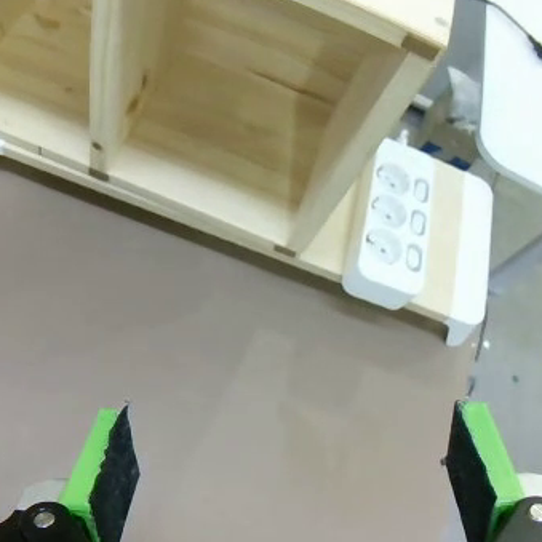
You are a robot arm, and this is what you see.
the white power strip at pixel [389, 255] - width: 76 mm.
